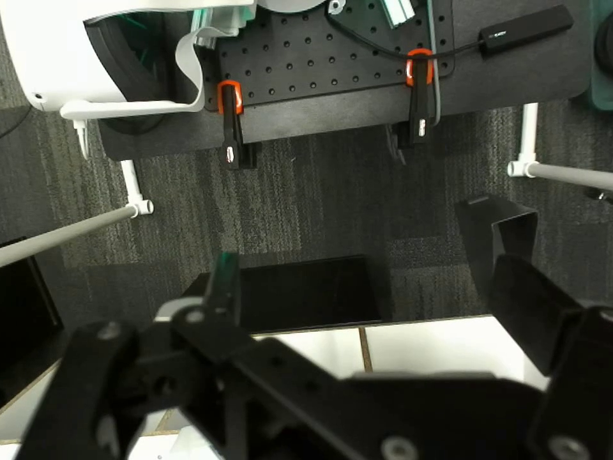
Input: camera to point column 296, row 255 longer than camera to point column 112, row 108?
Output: Yes.
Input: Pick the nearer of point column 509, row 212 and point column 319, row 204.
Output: point column 509, row 212
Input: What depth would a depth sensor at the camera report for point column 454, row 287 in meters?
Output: 1.38
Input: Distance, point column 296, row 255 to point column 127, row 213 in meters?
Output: 0.49
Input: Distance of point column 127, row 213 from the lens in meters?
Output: 1.27
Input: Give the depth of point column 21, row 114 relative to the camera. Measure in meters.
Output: 1.34
